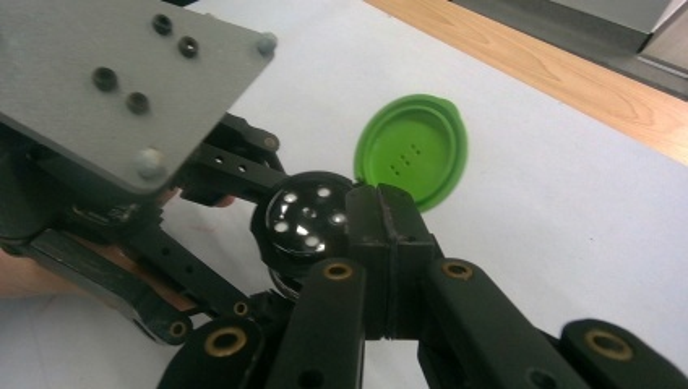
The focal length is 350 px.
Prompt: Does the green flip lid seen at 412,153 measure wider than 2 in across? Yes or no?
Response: No.

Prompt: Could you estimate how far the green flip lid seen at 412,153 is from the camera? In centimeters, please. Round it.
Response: 12

